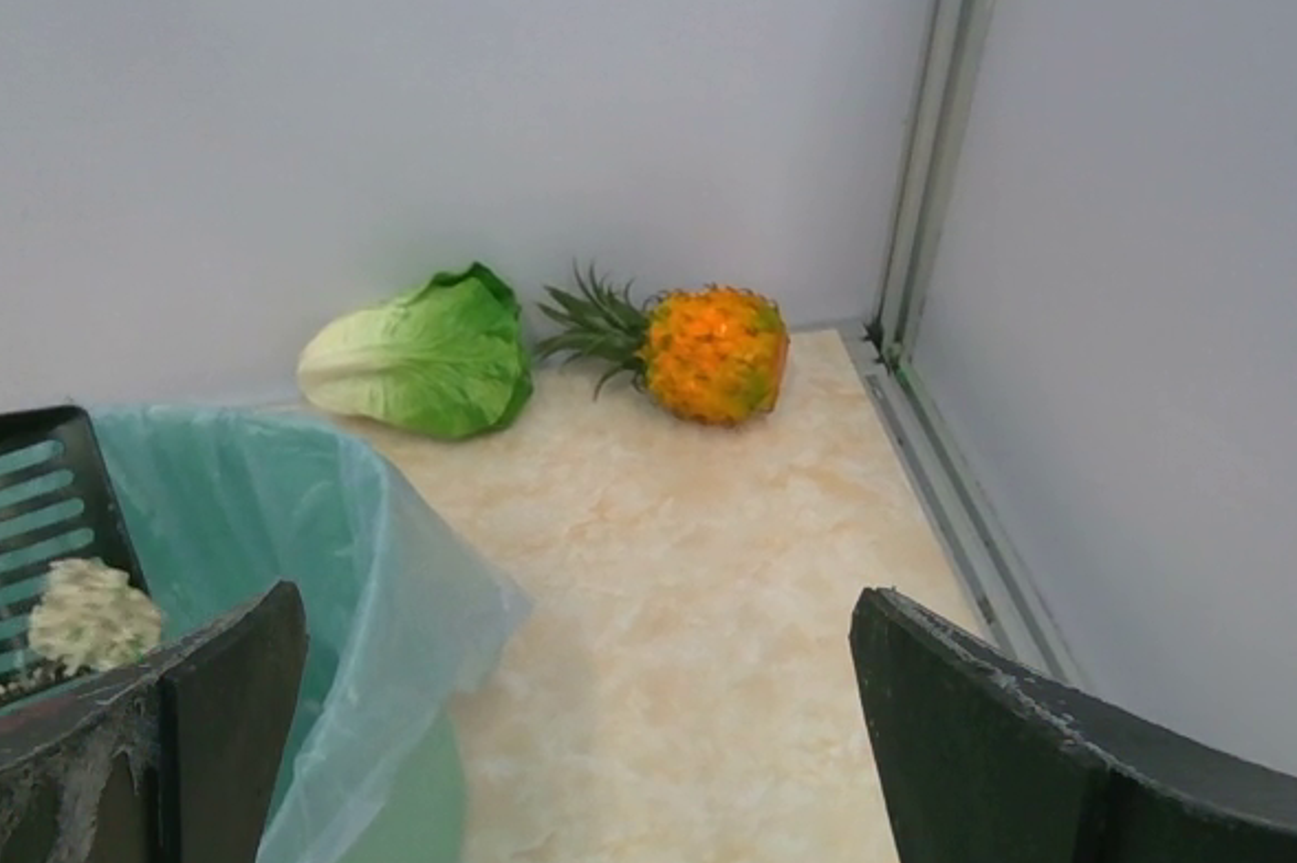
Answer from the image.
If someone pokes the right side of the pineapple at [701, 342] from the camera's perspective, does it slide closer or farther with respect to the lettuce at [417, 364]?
Closer.
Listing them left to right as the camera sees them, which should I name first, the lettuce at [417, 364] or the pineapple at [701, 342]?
The lettuce.
